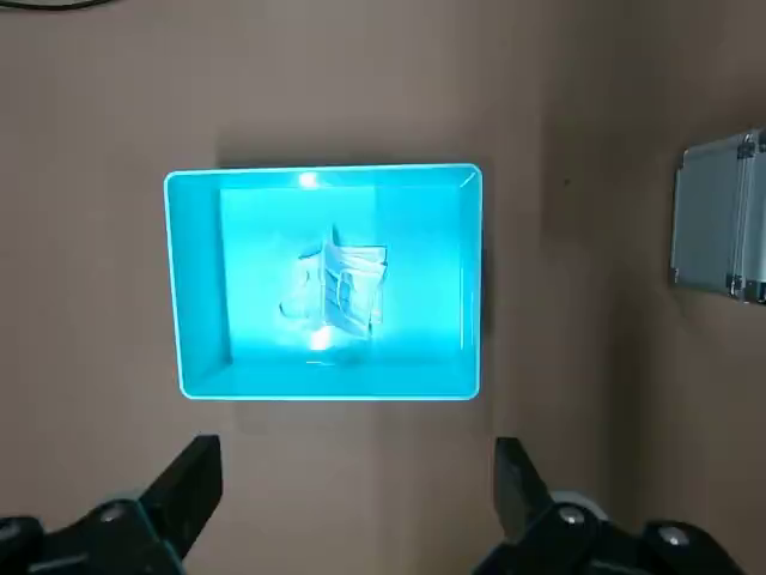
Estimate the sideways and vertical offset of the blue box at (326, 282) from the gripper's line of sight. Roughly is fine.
7 cm left and 1 cm up
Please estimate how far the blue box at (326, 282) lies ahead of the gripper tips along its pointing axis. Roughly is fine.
41 cm
